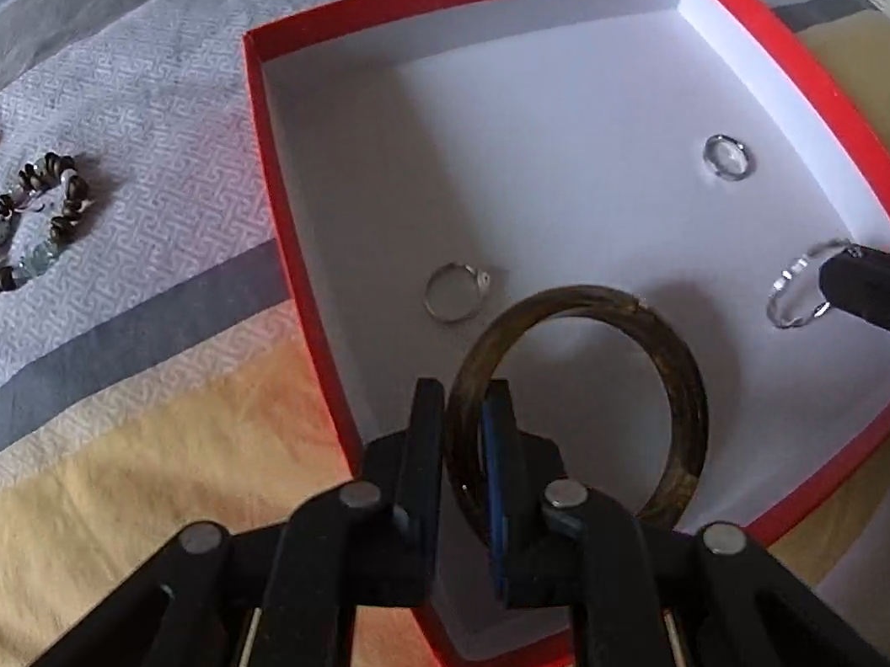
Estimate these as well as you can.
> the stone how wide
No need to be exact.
19 millimetres.
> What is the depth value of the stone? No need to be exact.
158 millimetres.
